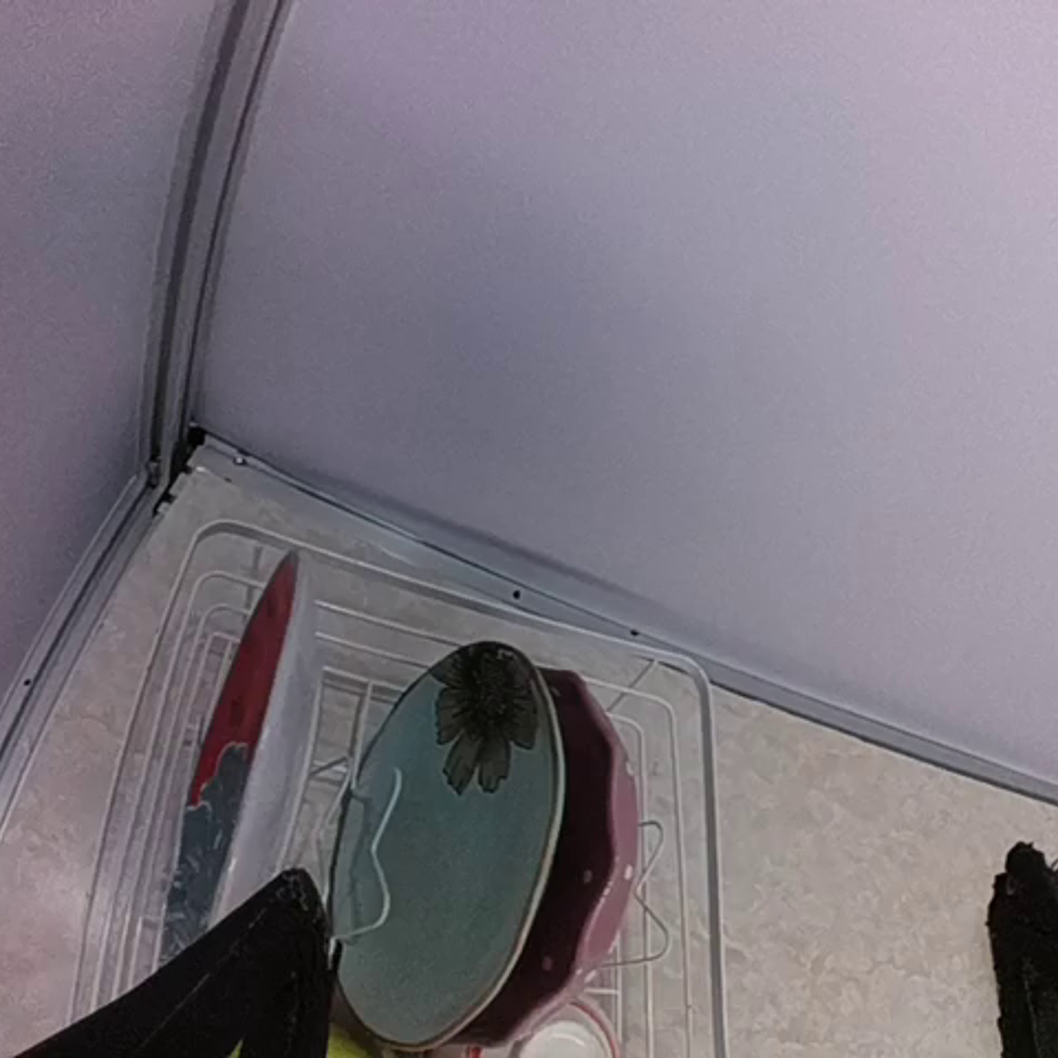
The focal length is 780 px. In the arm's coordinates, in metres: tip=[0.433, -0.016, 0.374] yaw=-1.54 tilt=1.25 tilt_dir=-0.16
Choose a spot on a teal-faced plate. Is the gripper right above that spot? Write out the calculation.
Teal-faced plate: pixel (459, 849)
Going straight down, the gripper lands at: (305, 1034)
Gap right in the image: about 0.042 m
Gap up in the image: about 0.088 m
Image right, in the arm's axes = (cos(yaw), sin(yaw)) = (cos(-1.54), sin(-1.54)) = (0.031, -1.000)
Image up, in the arm's axes = (-sin(yaw), cos(yaw)) = (1.000, 0.031)
Move = gap right * image right + gap up * image up = 0.042 * (0.031, -1.000) + 0.088 * (1.000, 0.031) = (0.089, -0.039) m
New position = tip + move = (0.433, -0.016) + (0.089, -0.039) = (0.522, -0.055) m
Distance to move = sqrt(0.089^2 + (-0.039)^2) = 0.097 m
Lined up (within 0.02 m)? 0.097 >= 0.02, so no
